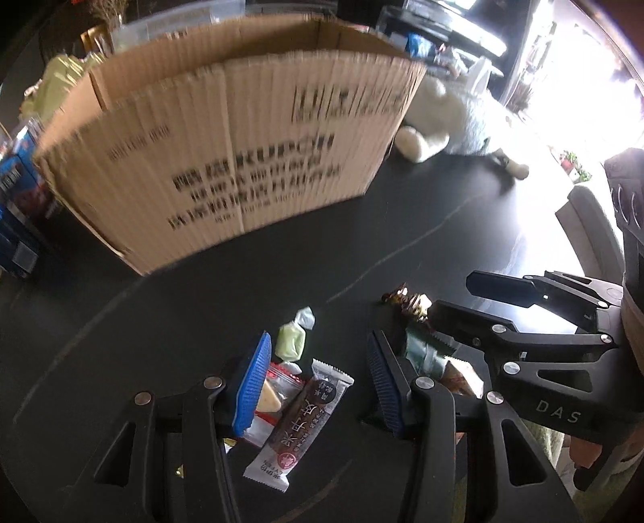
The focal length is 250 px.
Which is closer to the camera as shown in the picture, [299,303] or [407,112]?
[299,303]

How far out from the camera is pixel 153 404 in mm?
60

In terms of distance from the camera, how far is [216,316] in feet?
0.591

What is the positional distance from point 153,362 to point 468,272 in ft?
1.026

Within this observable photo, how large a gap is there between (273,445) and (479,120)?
44.8 centimetres

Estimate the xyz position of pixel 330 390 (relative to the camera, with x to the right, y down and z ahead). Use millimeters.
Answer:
(8, 81, 158)

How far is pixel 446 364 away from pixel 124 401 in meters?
0.268

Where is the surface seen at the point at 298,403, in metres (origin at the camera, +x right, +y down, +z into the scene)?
(-0.014, 0.091, 0.157)

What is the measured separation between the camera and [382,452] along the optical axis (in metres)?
0.157

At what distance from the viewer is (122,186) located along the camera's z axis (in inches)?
3.67

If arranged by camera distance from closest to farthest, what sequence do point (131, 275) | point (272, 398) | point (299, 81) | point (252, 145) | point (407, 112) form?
point (299, 81), point (252, 145), point (272, 398), point (131, 275), point (407, 112)

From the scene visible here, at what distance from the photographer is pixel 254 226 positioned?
0.672 ft

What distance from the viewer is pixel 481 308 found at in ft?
0.724

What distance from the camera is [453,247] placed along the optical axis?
24.3cm

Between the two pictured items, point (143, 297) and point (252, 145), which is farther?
point (143, 297)

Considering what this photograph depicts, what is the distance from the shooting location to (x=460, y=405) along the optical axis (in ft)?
0.211

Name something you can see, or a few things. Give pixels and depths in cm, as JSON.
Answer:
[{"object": "brown bar", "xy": [302, 417], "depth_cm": 14.9}]

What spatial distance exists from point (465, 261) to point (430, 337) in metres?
0.106
